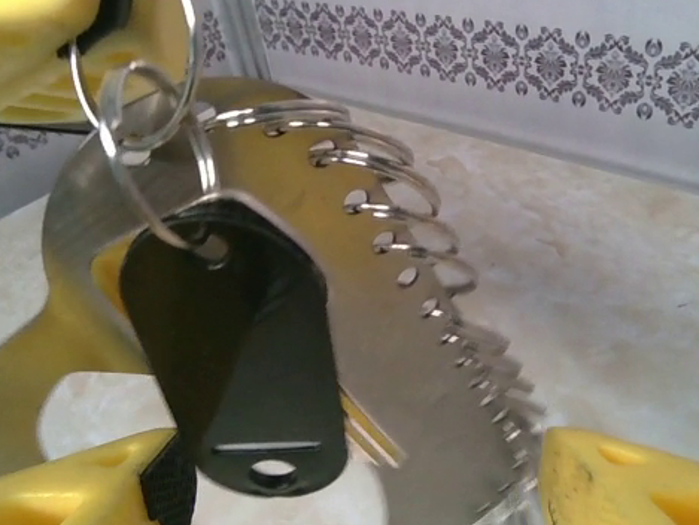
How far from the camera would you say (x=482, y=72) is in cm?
58.6

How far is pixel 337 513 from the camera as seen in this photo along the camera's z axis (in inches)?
12.28

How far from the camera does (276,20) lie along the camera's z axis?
767mm

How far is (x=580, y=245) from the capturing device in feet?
1.439

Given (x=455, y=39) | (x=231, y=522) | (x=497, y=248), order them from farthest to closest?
(x=455, y=39) > (x=497, y=248) > (x=231, y=522)

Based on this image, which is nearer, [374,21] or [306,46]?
[374,21]

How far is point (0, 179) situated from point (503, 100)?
559mm

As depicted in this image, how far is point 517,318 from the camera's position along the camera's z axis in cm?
39.5

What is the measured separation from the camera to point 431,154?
0.580 m

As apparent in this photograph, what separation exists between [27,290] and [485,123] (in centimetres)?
47.3

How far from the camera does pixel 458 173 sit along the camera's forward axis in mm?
545

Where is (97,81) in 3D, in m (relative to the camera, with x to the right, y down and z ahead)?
(-0.032, -0.023, 0.075)

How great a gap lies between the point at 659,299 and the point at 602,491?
14.15 inches

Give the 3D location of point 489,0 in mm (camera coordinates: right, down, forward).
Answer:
(132, -246, 535)

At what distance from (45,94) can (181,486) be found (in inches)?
2.43

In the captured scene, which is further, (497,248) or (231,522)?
(497,248)

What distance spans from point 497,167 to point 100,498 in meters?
0.511

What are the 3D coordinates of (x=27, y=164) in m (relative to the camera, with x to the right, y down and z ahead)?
(-0.372, -0.113, 0.677)

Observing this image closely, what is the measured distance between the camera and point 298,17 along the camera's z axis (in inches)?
28.86

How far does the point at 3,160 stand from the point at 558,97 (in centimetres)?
59.9

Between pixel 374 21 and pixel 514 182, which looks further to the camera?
pixel 374 21

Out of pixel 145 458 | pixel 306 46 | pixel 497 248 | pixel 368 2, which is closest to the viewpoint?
pixel 145 458

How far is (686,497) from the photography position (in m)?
0.071
